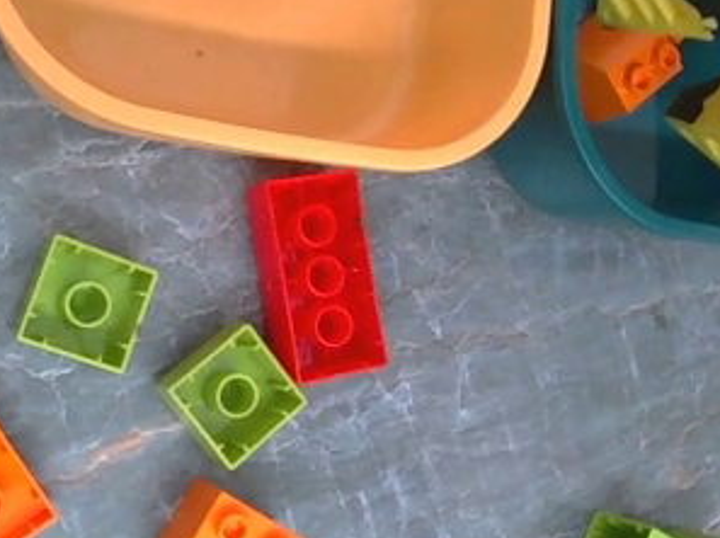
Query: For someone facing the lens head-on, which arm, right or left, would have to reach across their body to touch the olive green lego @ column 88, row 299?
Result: left
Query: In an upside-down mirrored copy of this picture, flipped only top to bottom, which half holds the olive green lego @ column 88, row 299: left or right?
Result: left
